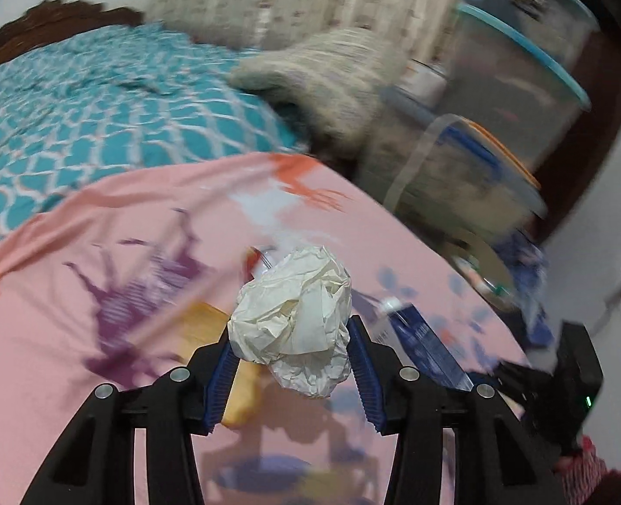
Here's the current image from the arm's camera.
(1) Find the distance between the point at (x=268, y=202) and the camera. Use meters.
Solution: The depth is 0.384 metres.
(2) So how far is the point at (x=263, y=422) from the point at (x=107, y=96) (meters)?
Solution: That's roughly 0.955 metres.
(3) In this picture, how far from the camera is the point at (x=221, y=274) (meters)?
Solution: Its depth is about 0.263 metres.
